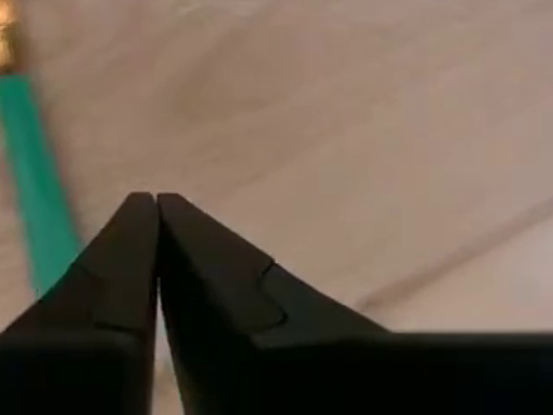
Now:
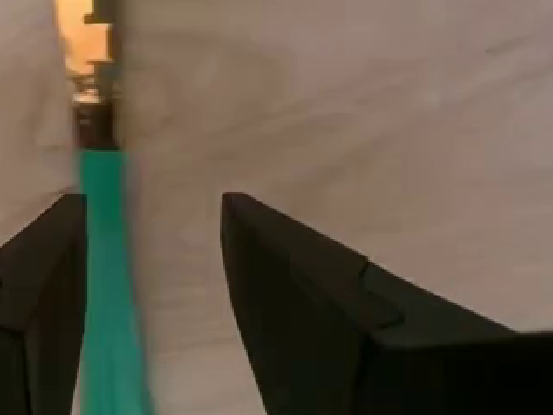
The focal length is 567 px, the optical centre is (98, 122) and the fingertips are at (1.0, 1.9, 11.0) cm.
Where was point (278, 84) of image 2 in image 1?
out of view
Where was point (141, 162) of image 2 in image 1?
[49, 81]
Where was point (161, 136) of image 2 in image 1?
[63, 56]
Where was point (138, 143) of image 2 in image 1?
[44, 66]
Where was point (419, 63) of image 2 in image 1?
out of view
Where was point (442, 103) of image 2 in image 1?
out of view
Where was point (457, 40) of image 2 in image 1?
out of view
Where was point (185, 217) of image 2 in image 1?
[98, 123]
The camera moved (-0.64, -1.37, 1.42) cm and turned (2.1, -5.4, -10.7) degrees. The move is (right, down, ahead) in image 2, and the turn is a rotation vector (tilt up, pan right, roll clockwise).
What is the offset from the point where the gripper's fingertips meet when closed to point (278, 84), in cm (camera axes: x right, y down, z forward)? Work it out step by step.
In image 1: out of view, so can't triangulate
Depth ≈ 11.3 cm
Right of the camera = (x - centre x) · depth / focal length = (278 - 98) · 11.3 / 567 = 3.6 cm
Down from the camera = (y - centre y) · depth / focal length = (84 - 122) · 11.3 / 567 = -0.8 cm
From the fingertips = (right, down, depth) - fingertips = (3.6, -0.8, 11.3) - (1.0, 1.9, 11.0) = (2.6, -2.7, 0.3) cm
Between the fingers? no
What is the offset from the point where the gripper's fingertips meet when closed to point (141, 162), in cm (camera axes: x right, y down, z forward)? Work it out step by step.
In image 1: (49, 81)
Lens distortion: small
Without the rotation = (49, 81) rotated by (-2.1, 5.4, 10.7) degrees = (109, 98)
Shift in y = 98 - 162 = -64 px
Pixels from centre = 98 - 122 = -24 px
Depth = (focal length · move down - pixels from centre · move ahead) / shift = (567 · (-1.37) - (-24) · 1.42) / (-64) = (-776.79 - (-34.08)) / (-64) = -742.71 / (-64) = 11.6 cm
Right of the camera = (x - centre x) · depth / focal length = (141 - 98) · 11.6 / 567 = 0.9 cm
Down from the camera = (y - centre y) · depth / focal length = (162 - 122) · 11.6 / 567 = 0.8 cm
From the fingertips = (right, down, depth) - fingertips = (0.9, 0.8, 11.6) - (1.0, 1.9, 11.0) = (-0.1, -1.1, 0.6) cm
Between the fingers? maybe
